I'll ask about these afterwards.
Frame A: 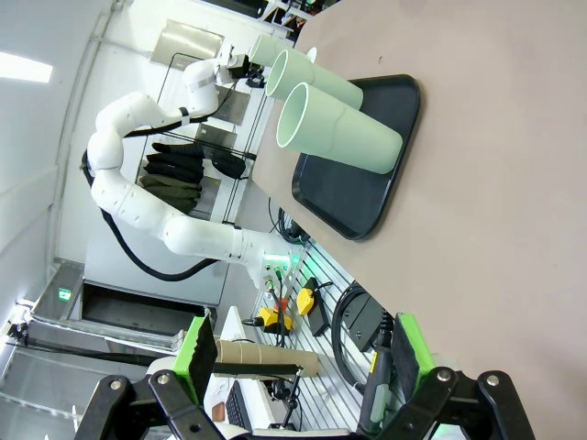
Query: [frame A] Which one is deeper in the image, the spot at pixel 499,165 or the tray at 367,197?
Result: The tray at 367,197.
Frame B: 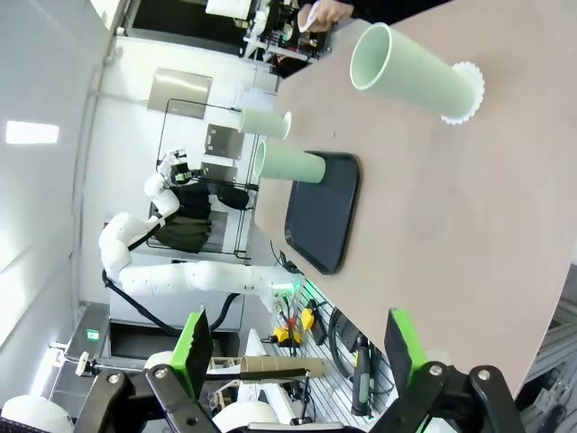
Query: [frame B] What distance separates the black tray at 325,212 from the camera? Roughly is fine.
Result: 761 millimeters.
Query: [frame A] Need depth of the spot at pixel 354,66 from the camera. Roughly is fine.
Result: 611 millimeters.
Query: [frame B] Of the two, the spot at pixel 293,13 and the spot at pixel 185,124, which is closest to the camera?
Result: The spot at pixel 293,13.
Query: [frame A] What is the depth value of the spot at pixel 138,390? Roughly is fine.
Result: 97 millimeters.
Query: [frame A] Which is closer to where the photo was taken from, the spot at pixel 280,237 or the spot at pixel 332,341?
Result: The spot at pixel 332,341.
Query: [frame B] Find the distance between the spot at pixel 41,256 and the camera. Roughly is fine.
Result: 2870 millimeters.
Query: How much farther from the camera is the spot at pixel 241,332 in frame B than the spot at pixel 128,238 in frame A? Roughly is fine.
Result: 671 millimeters.
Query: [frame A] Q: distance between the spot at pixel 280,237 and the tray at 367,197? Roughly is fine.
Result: 553 millimeters.
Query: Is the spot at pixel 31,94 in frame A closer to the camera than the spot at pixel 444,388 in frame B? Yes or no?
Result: No.
